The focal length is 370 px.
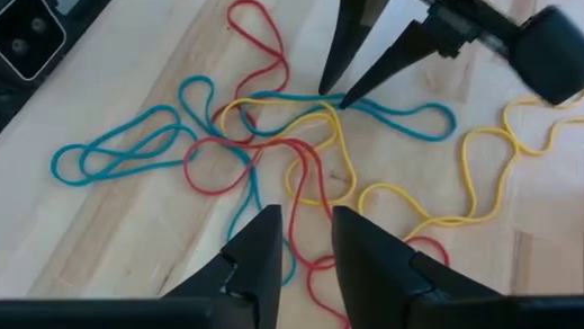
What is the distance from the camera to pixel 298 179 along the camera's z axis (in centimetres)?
22.8

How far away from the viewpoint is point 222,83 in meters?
0.250

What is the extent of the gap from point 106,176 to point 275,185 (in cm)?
10.0

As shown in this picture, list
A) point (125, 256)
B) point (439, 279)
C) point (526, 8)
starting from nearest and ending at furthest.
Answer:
point (439, 279) < point (125, 256) < point (526, 8)

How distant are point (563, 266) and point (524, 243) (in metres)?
0.025

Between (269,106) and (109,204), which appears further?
(269,106)

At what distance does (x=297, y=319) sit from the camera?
195 millimetres

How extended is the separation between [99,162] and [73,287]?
2.82 inches

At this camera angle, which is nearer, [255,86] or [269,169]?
[269,169]

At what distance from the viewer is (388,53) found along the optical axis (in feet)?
0.695

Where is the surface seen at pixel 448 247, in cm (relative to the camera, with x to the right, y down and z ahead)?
(9.3, 4.9, 22.2)

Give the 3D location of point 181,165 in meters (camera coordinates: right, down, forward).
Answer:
(-0.068, 0.000, 0.222)

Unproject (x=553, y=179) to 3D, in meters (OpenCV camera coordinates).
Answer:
(0.176, 0.010, 0.250)

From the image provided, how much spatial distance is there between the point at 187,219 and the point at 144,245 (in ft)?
0.088

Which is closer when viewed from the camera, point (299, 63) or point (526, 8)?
point (299, 63)

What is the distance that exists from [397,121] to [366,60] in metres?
0.054

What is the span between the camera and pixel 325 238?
215 millimetres

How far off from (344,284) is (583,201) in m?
0.235

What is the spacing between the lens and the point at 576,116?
27.6 cm

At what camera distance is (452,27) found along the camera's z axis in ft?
0.628

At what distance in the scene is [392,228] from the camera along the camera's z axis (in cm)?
22.3

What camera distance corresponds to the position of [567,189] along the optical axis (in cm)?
24.8

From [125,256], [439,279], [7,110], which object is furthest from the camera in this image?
[7,110]
